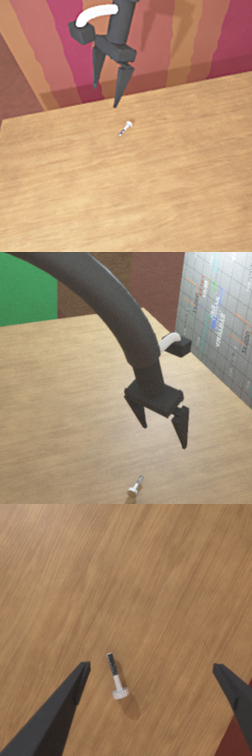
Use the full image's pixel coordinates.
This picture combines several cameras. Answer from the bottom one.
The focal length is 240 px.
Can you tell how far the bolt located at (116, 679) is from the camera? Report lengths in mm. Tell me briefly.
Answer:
From where the picture was taken, the bolt located at (116, 679) is about 272 millimeters away.
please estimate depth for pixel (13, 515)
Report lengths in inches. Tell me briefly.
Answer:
Pixel (13, 515) lies at roughly 11.4 inches from the camera.
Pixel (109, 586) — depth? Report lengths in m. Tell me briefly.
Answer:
Pixel (109, 586) lies at roughly 0.287 meters from the camera.
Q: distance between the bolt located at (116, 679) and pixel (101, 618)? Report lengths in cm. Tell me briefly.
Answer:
The bolt located at (116, 679) and pixel (101, 618) sit about 7.4 centimeters from each other.
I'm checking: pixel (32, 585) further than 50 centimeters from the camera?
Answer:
No.
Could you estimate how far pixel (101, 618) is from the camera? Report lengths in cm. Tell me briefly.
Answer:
Pixel (101, 618) is at a depth of 28.6 centimeters.
